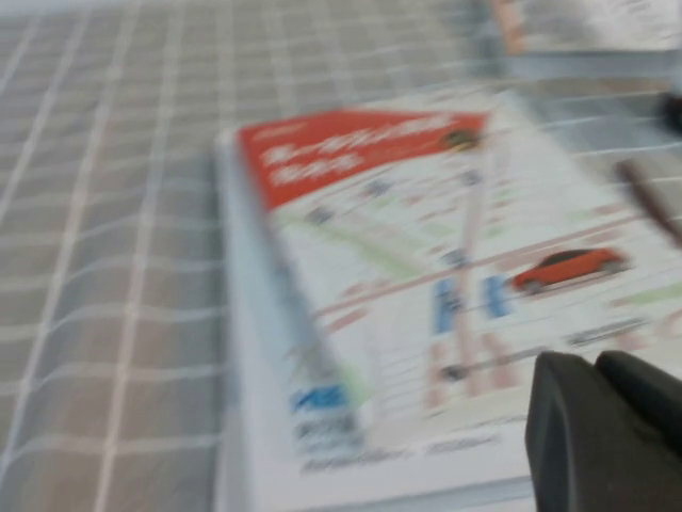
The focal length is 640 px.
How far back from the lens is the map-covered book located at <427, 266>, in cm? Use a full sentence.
The photo places the map-covered book located at <427, 266> at a depth of 30.6 cm.
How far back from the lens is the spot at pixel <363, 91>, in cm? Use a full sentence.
The photo places the spot at pixel <363, 91> at a depth of 50.8 cm.
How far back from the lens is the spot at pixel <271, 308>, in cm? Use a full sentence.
The photo places the spot at pixel <271, 308> at a depth of 31.1 cm.
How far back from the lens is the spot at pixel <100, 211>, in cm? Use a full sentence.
The photo places the spot at pixel <100, 211> at a depth of 40.2 cm.
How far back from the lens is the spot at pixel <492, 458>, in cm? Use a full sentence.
The photo places the spot at pixel <492, 458> at a depth of 24.6 cm.
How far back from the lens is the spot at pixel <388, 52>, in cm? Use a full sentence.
The photo places the spot at pixel <388, 52> at a depth of 55.9 cm.
